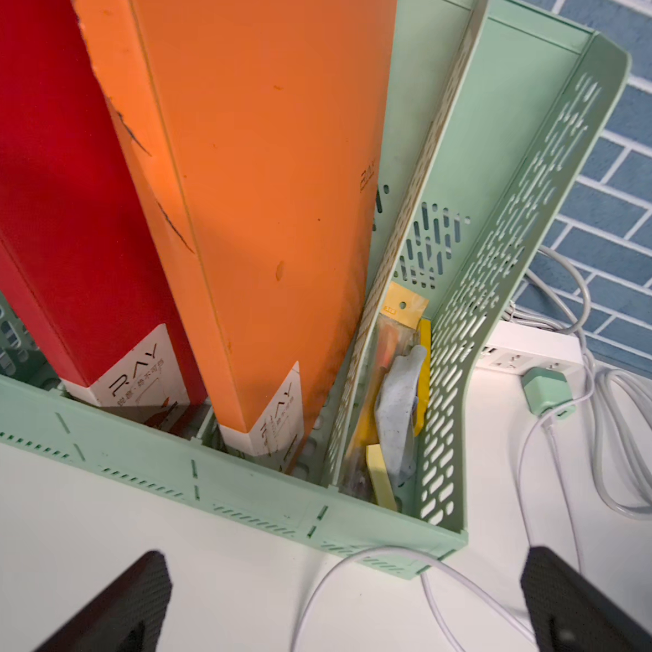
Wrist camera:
planar fingertip move to the orange folder at (245,78) (cm) = left by 3.6, then up by 10.7
